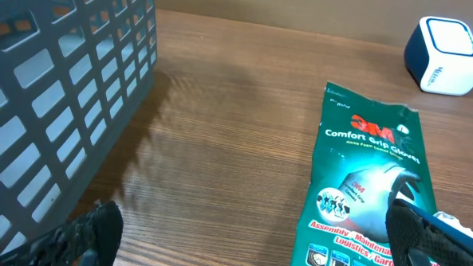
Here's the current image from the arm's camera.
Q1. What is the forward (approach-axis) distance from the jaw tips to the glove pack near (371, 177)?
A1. 14.2 centimeters.

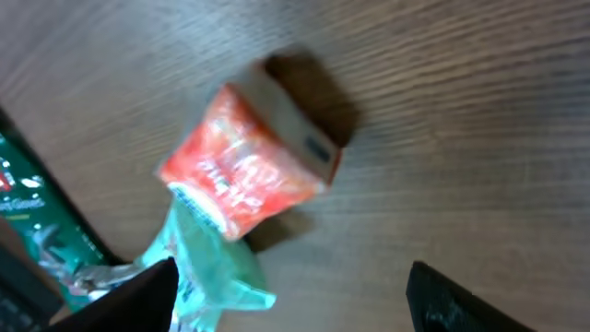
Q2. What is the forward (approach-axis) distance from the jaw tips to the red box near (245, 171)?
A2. 2.7 centimeters.

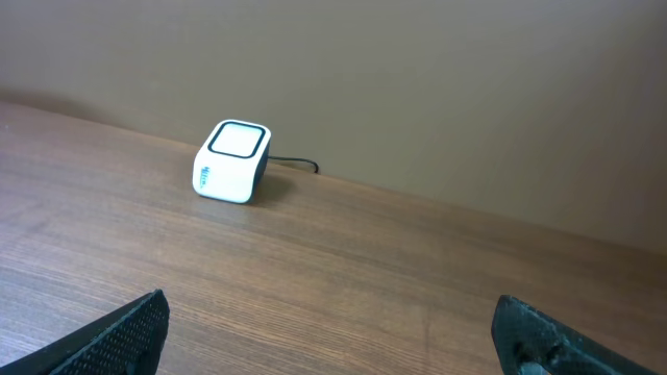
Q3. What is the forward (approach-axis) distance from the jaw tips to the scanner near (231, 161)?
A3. 37.9 centimeters.

